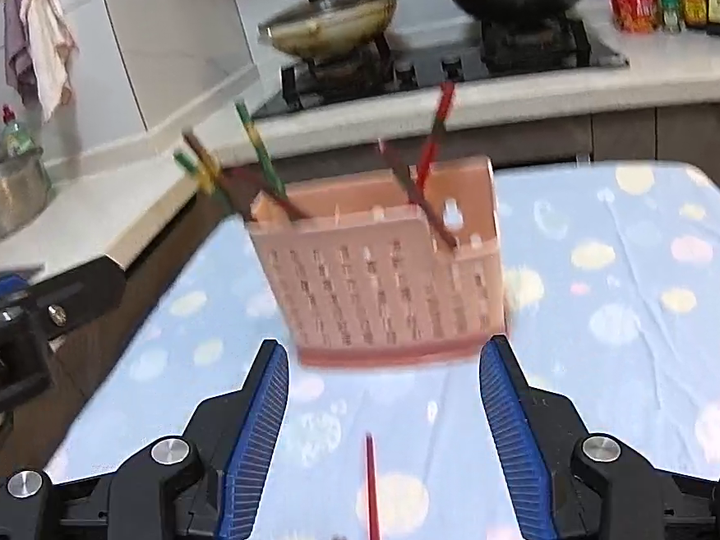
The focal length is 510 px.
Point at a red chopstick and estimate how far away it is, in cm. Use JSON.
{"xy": [373, 525], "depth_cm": 28.9}
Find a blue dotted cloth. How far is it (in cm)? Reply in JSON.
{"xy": [652, 311], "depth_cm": 39.7}
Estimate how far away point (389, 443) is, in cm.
34.7
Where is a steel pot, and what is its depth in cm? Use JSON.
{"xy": [319, 29], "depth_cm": 96.0}
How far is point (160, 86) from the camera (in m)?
0.968
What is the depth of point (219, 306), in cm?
54.5
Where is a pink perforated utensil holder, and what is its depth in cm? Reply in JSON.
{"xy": [364, 281], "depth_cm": 37.5}
